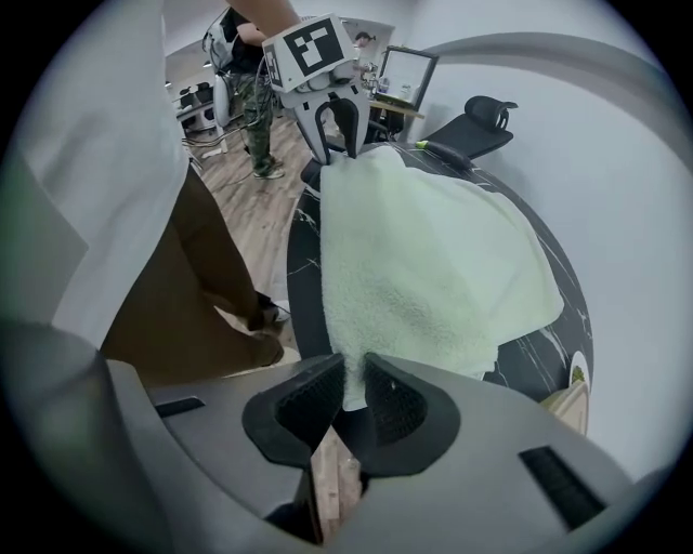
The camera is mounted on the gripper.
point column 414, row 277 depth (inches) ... 5.4
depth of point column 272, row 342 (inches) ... 23.7
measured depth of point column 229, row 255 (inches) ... 12.8
